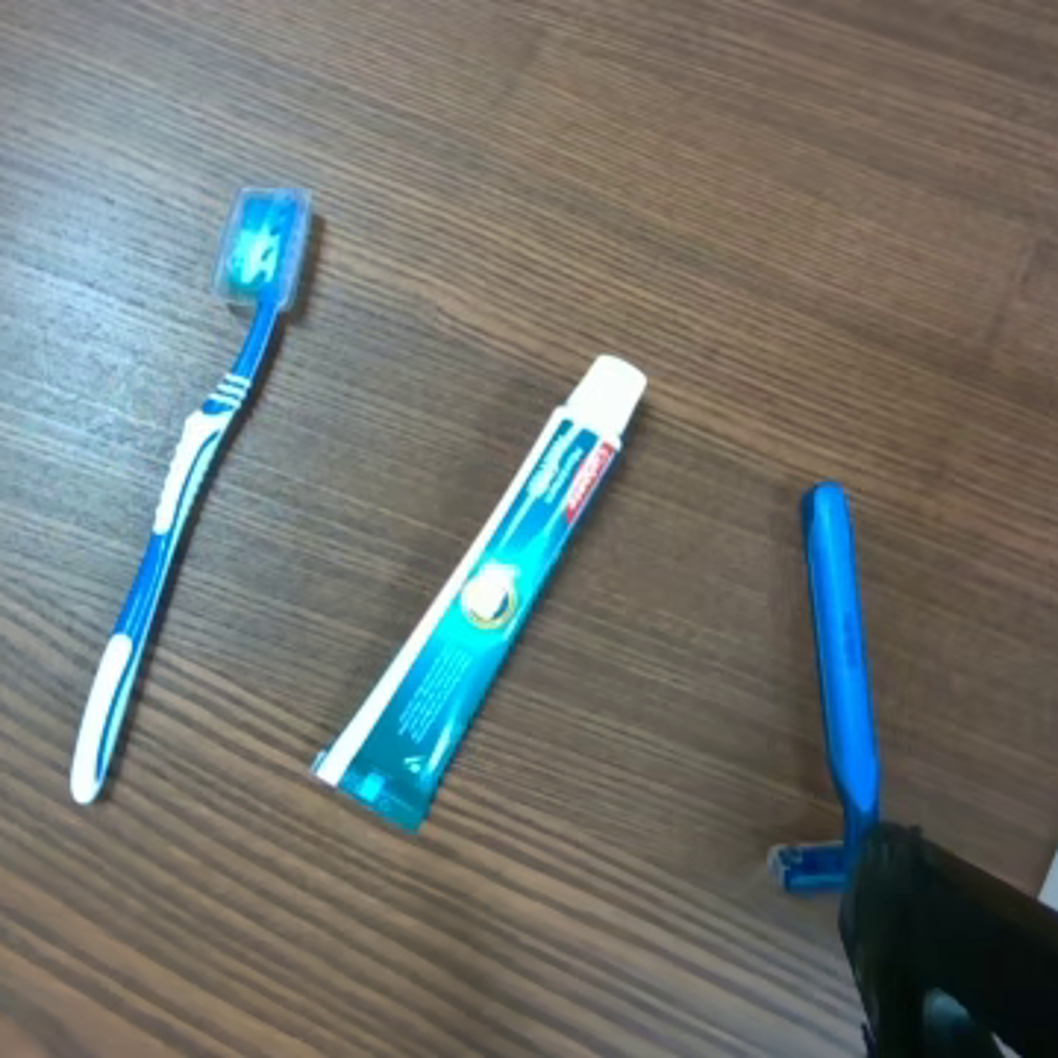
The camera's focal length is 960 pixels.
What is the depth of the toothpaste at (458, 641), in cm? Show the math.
Real size: about 14.2 cm
Endpoints: (363, 801), (624, 365)
Size in the image = sqrt((624 - 363)^2 + (801 - 365)^2) = 508 px
Depth = focal length * real size / size in the image = 960 * 14.2 / 508 = 26.8 cm
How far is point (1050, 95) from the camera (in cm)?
29.0
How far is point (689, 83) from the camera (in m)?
0.29
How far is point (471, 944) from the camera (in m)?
0.27
